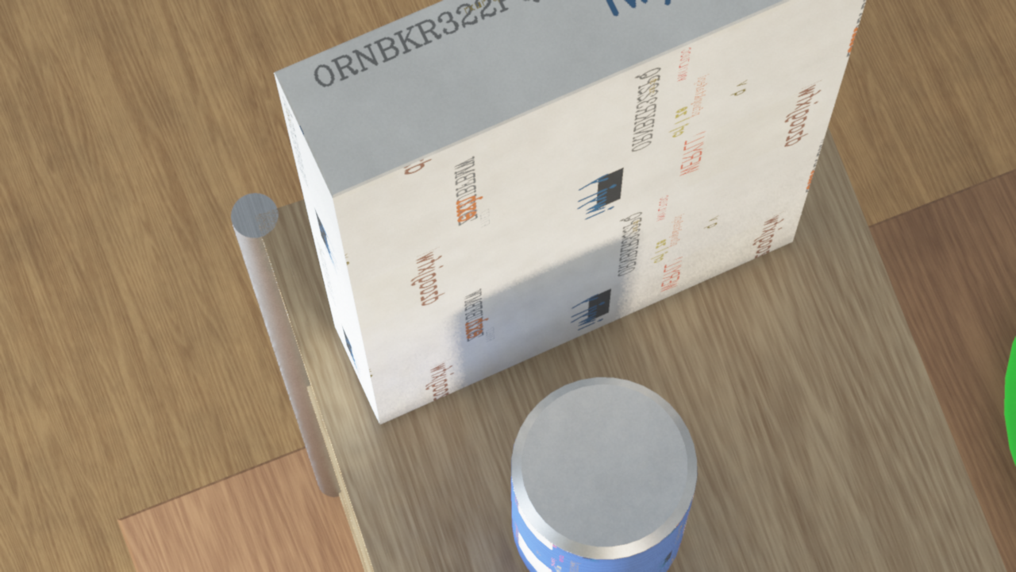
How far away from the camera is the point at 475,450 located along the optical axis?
3.984 feet

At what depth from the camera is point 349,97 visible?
0.93 metres

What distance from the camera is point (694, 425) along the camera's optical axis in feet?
3.99

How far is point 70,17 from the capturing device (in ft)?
9.11

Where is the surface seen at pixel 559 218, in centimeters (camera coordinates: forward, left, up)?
(105.1, -2.0, 2.6)

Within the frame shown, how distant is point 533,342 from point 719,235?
0.312 ft

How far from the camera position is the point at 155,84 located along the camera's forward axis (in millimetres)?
2755

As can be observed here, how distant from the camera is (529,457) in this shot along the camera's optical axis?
1.10m

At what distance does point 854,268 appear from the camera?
48.70 inches

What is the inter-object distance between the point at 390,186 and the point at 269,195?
5.909ft

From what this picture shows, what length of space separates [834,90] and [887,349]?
204mm

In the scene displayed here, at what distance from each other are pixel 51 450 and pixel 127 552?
0.12 meters

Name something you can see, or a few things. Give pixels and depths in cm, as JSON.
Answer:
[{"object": "can", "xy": [602, 480], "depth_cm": 109.7}]

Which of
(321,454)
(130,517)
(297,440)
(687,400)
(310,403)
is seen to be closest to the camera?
(687,400)

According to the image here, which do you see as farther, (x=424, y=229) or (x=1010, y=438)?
(x=1010, y=438)

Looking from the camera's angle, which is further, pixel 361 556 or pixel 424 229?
pixel 361 556

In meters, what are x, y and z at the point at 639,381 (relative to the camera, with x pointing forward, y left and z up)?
(1.223, -0.058, -0.042)

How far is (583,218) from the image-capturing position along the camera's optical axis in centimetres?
106.5
